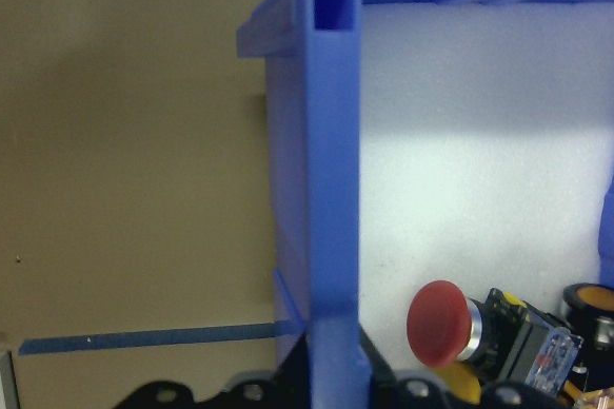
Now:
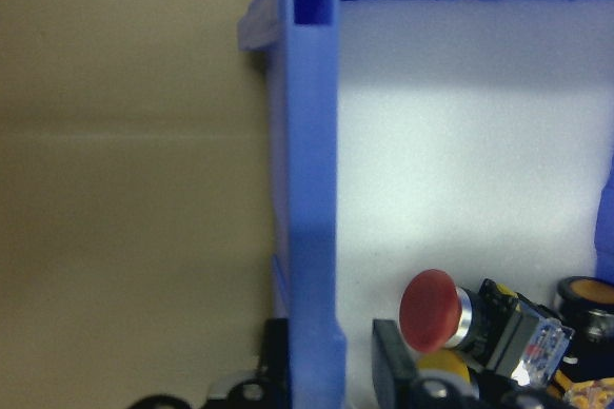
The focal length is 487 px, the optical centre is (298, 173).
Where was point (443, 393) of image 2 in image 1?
on the gripper
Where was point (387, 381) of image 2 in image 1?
on the gripper
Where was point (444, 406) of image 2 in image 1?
on the gripper
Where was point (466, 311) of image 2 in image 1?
moved
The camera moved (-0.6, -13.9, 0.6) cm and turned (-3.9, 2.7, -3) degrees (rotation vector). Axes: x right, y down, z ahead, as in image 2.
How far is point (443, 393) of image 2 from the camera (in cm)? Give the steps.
Match in image 1: it moves with the camera, so can't triangulate
Estimated depth ≈ 11.1 cm
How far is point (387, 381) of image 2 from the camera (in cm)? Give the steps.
Match in image 1: it moves with the camera, so can't triangulate
Estimated depth ≈ 13.4 cm
